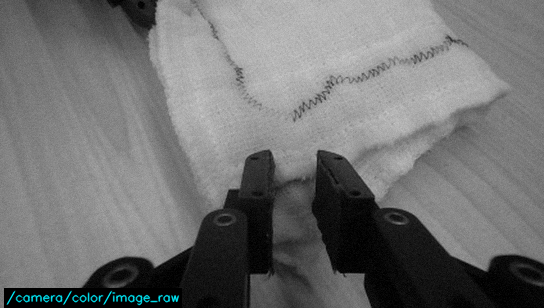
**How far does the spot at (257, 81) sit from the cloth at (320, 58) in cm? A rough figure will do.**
~3 cm

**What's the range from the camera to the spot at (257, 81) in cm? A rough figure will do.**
Roughly 11 cm from the viewpoint.

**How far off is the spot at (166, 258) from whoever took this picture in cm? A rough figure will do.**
I'd say 10 cm.

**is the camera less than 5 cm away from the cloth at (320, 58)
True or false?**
False

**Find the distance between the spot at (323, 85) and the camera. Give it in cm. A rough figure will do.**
The depth is 11 cm.

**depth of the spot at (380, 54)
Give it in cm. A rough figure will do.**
I'd say 12 cm.

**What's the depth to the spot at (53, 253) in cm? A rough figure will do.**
Maybe 10 cm.

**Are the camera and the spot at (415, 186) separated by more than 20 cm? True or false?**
False

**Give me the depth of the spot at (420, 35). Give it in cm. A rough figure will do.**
It's about 13 cm away.

